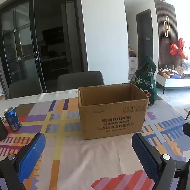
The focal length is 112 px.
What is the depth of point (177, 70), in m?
1.998
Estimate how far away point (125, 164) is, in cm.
29.0
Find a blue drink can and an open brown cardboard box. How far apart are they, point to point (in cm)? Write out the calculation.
Blue drink can: at (12, 119), depth ≈ 42.9 cm
Open brown cardboard box: at (113, 119), depth ≈ 35.1 cm
Difference across the image ≈ 43.3 cm
Depth difference = 42.9 − 35.1 = 7.8 cm
Total distance = √(difference across the image² + depth difference²) = √(43.3² + 7.8²) = 44.0 cm
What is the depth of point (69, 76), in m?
0.853
